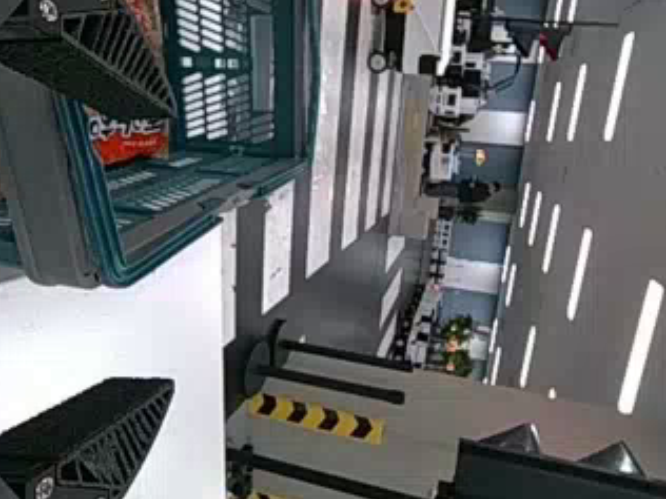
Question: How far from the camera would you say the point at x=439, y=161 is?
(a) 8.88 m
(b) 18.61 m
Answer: a

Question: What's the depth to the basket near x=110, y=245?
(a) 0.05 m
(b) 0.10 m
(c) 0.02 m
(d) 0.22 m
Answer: d

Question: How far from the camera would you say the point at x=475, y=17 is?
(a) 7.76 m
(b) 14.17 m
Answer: a

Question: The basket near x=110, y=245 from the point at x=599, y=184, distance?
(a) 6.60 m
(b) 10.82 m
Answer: a

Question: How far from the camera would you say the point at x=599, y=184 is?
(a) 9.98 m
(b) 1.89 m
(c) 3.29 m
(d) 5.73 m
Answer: d

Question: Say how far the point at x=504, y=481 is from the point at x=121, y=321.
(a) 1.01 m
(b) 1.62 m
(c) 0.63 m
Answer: b

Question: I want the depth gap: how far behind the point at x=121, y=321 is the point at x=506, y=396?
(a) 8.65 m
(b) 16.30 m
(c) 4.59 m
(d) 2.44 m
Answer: d

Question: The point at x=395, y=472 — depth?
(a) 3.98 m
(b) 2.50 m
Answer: b

